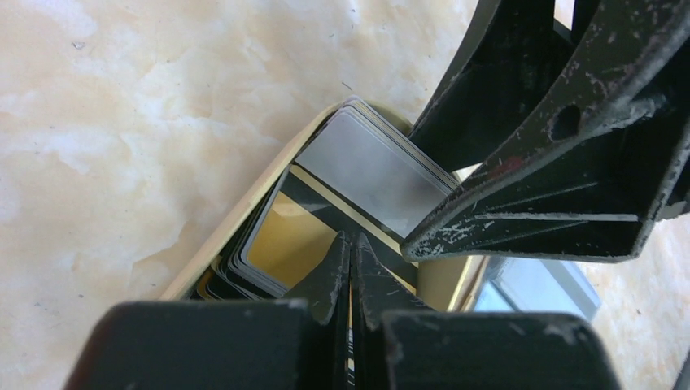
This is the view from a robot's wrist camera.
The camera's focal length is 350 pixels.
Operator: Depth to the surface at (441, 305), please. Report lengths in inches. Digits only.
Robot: 6.6
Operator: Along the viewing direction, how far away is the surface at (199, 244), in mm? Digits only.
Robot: 151
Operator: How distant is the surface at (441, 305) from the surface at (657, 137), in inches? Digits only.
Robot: 4.3
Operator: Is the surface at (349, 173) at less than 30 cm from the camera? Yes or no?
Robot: Yes
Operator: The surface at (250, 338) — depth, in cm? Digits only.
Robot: 3.1
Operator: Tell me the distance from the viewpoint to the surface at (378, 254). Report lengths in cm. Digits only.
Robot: 17.0
